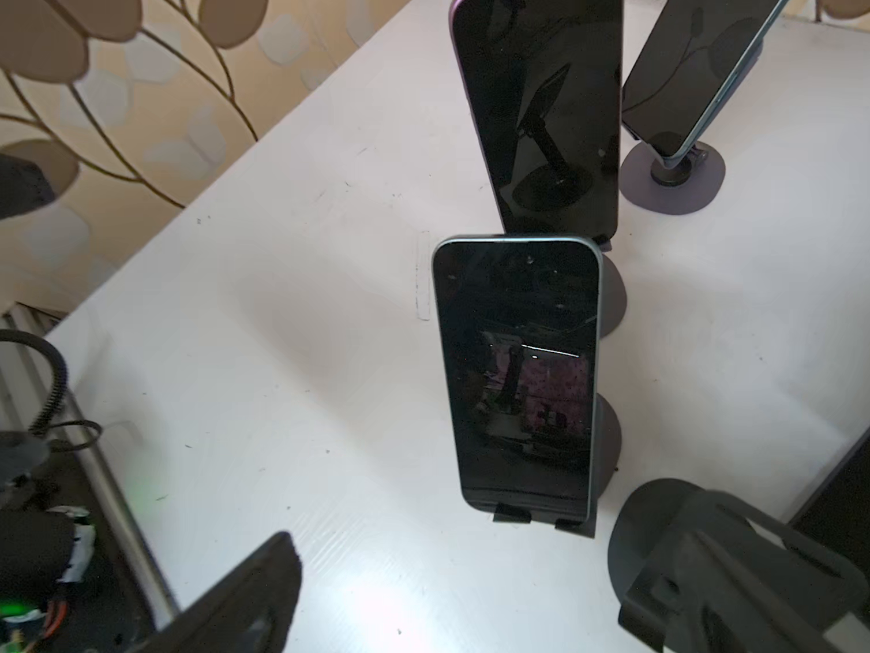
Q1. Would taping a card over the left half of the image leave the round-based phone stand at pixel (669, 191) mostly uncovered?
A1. yes

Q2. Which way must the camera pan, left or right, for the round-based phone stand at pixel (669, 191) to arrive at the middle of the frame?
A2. right

